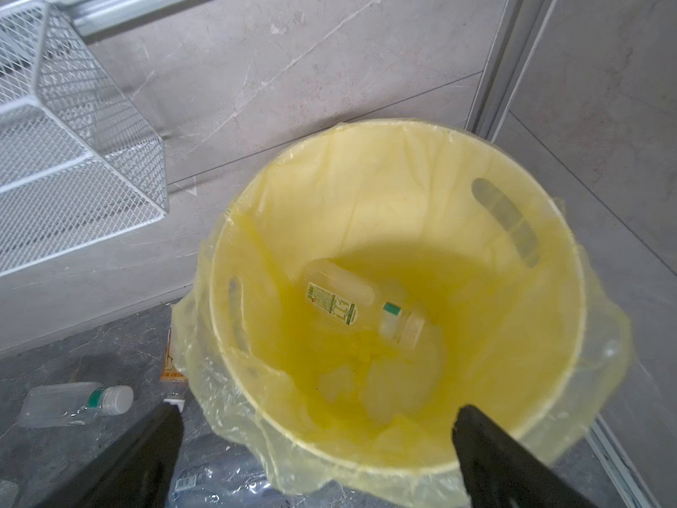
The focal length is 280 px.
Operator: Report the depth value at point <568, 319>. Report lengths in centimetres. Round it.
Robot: Approx. 18 cm
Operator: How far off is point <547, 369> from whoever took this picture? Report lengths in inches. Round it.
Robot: Approx. 7 in
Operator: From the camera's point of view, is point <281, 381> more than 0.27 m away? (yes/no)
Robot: No
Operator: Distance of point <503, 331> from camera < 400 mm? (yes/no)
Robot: Yes
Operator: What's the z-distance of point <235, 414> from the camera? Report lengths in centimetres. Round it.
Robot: Approx. 18 cm
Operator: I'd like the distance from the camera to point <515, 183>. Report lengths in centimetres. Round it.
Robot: Approx. 24 cm
